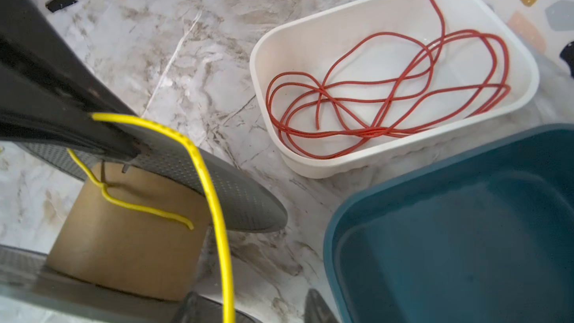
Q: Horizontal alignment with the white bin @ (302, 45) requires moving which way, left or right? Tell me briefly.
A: The answer is right.
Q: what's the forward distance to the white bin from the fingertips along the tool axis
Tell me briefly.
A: That'd be 27.1 centimetres.
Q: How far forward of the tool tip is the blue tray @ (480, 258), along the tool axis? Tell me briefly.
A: About 10.5 centimetres along the axis.
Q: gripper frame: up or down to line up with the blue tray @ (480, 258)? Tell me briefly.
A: It's down.
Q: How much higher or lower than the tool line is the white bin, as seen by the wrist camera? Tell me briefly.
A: Should be 5.2 centimetres up.
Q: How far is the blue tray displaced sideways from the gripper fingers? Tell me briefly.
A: 20.2 centimetres to the right, roughly.
